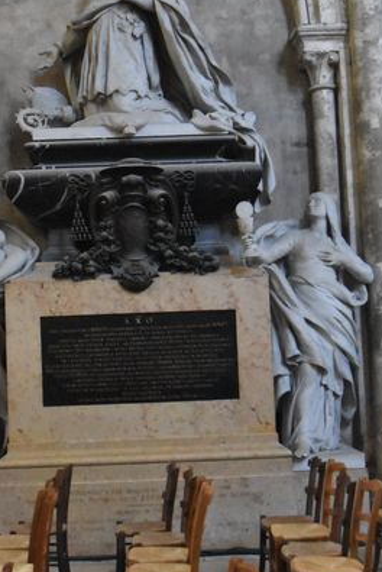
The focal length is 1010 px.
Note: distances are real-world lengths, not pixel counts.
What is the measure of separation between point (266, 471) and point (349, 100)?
3.67 metres

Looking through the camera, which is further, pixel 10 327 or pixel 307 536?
pixel 10 327

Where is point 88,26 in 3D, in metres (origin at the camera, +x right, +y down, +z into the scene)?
(-0.94, -2.40, 9.24)

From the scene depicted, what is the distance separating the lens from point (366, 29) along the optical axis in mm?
9241

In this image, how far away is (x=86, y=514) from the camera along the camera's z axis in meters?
7.55

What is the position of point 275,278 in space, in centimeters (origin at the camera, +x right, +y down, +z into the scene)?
(71, -6, 853)

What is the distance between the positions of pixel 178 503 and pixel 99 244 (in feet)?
7.01

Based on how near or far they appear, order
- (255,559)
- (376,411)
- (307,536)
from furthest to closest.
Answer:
(376,411)
(255,559)
(307,536)

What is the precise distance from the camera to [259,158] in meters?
8.94

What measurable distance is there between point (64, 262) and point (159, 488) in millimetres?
1938

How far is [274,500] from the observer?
300 inches

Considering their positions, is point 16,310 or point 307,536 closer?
point 307,536

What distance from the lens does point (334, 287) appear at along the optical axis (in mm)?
8592

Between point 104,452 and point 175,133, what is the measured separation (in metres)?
2.78

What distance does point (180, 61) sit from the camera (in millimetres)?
9148

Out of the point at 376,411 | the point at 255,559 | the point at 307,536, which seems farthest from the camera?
the point at 376,411

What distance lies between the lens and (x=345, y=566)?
5.19 metres

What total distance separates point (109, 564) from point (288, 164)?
4269mm

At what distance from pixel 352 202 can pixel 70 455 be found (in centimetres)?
353

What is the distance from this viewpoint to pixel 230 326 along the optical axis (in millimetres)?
8047

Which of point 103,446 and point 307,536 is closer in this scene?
point 307,536

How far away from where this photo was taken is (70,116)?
9.26m

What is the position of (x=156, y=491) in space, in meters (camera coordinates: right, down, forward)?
(-0.26, 1.54, 7.59)
